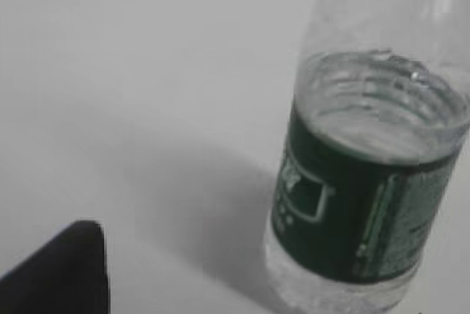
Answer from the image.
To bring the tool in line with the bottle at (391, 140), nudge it right.
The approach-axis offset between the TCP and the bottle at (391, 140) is 5.4 cm.
